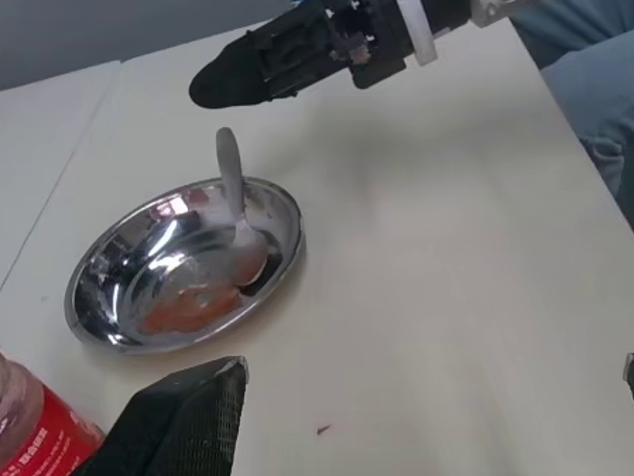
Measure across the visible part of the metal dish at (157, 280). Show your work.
Physical size ≈ 14.1 cm
Edge pixels: (70, 324), (298, 210)
Size in the image = √((298 − 70)² + (324 − 210)²) = 255 px
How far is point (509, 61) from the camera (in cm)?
44.9
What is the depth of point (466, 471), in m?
0.234
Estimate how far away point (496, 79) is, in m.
0.434
